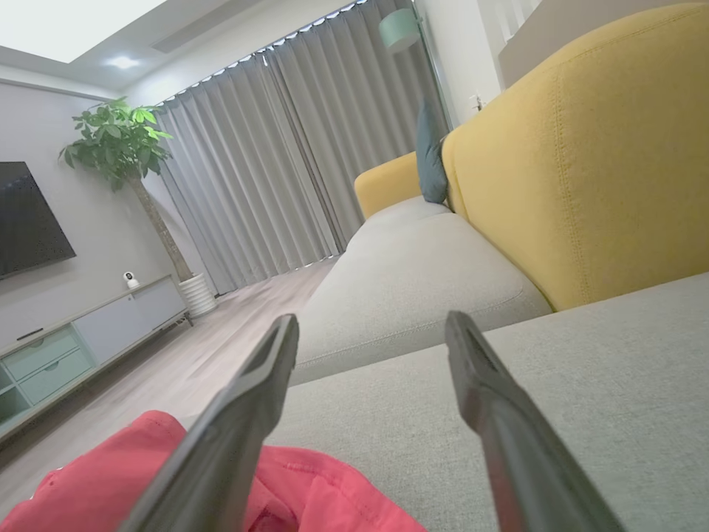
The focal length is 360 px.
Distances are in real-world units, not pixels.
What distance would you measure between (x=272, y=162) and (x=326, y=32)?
1.291 metres

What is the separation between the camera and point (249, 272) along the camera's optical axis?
4.177 m

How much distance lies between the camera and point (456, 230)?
3.924ft

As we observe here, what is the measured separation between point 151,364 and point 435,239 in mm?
2237

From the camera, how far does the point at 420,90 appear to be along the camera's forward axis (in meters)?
3.498

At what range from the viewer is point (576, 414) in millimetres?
251

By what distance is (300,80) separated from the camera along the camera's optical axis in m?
3.639

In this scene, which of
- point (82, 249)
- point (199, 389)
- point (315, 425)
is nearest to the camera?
point (315, 425)

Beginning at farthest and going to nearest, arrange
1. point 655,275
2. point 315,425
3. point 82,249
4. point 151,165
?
point 151,165 → point 82,249 → point 655,275 → point 315,425

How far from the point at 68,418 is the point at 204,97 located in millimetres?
3115

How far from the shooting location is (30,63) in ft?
9.430

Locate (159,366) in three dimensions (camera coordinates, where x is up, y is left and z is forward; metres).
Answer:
(-0.645, 1.258, 2.325)

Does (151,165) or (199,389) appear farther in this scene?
(151,165)

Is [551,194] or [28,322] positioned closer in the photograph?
[551,194]

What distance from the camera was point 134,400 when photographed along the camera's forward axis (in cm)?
188.5

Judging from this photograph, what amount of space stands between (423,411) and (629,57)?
49.6 centimetres

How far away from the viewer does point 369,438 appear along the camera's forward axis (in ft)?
1.034

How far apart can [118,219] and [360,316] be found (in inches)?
131.64

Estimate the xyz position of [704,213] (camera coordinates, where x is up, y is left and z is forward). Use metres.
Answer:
(0.071, -0.464, 0.459)

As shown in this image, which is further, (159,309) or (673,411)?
(159,309)

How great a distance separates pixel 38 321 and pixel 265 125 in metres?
2.542

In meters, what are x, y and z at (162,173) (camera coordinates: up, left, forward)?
(0.993, 2.062, 4.048)

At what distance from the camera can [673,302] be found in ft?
1.157
